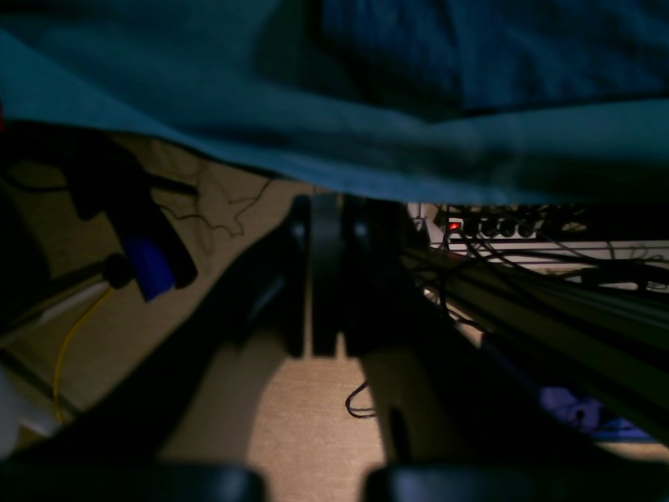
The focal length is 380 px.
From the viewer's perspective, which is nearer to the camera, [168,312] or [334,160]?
[334,160]

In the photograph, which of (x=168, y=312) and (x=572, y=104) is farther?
(x=168, y=312)

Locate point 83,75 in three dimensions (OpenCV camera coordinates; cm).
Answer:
(-12.2, -8.5, 18.1)

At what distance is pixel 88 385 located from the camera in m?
1.015

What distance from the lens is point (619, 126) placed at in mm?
179

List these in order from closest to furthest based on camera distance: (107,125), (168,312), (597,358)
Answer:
1. (107,125)
2. (597,358)
3. (168,312)

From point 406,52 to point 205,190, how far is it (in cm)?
82.8

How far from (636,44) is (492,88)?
0.068 metres

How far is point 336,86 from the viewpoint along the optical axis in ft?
0.589

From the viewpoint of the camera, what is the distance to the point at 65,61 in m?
0.180

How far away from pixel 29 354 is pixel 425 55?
4.198ft

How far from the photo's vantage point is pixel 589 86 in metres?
0.176

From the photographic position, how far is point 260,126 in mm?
181

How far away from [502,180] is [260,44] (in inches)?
5.34

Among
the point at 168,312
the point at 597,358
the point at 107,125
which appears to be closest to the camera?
the point at 107,125

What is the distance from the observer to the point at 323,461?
106.7cm

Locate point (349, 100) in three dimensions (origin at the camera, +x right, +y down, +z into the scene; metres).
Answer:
(0.007, -0.071, 0.180)

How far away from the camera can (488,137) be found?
0.593ft

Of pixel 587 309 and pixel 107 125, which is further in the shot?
pixel 587 309

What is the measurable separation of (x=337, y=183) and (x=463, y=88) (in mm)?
72

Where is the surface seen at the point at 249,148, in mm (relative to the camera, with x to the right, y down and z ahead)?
(-41, -49, 180)

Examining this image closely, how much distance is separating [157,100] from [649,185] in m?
0.248

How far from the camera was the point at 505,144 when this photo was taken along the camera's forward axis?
18.2 cm
